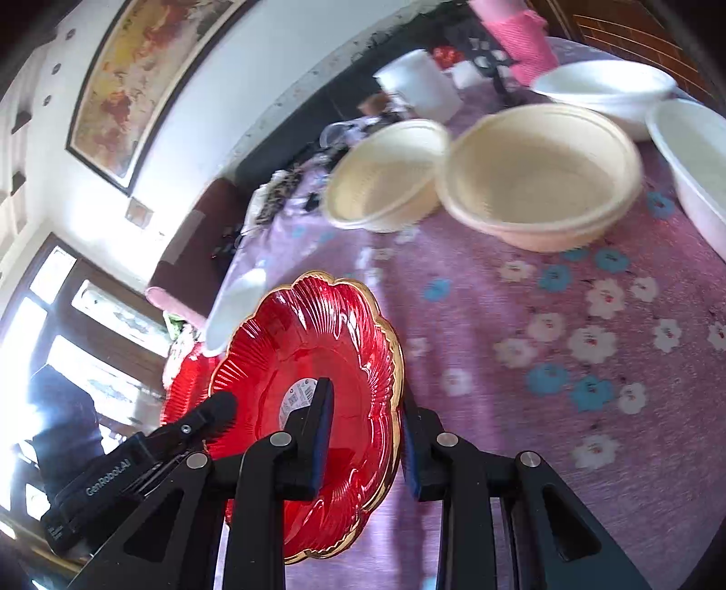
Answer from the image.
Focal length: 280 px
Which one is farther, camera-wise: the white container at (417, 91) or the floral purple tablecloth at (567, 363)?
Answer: The white container
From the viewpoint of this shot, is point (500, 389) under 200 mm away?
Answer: Yes
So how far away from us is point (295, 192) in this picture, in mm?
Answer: 572 mm
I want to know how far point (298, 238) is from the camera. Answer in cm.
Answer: 41.9 cm
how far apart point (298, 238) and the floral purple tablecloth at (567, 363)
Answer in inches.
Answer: 15.4 in
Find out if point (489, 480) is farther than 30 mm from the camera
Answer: Yes
